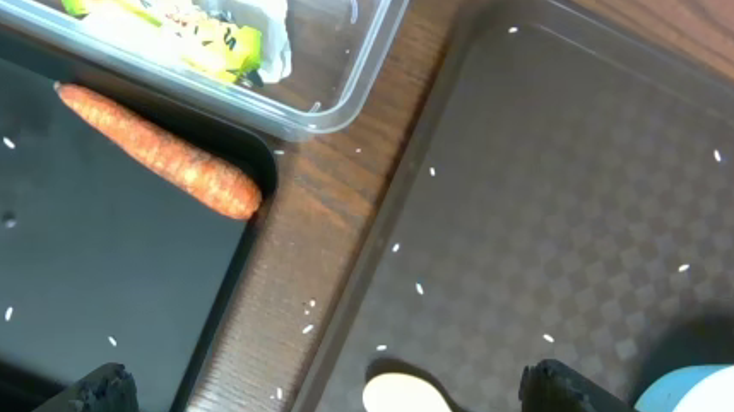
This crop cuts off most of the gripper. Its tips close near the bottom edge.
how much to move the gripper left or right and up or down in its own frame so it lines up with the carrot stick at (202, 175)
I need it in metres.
Left: 0.07m / down: 0.05m
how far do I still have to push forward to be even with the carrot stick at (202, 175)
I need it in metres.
0.20m
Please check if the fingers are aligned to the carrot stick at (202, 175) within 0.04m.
Nope
